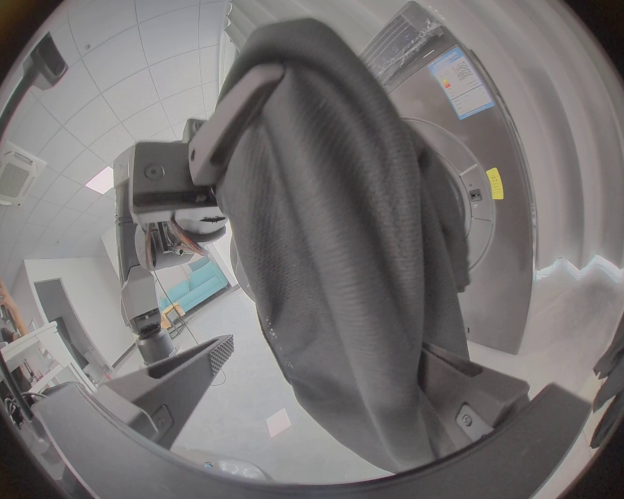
please estimate depth for the spot at (195, 270)
[A] 0.74 m [B] 1.60 m [C] 0.34 m [D] 3.44 m
D
Tell me the distance from the camera to the spot at (466, 204).
[A] 0.54 m [B] 0.26 m [C] 0.13 m
B
ok so the spot at (450, 123) and the spot at (179, 126), which one is further away from the camera in this shot
[A] the spot at (179, 126) [B] the spot at (450, 123)
A
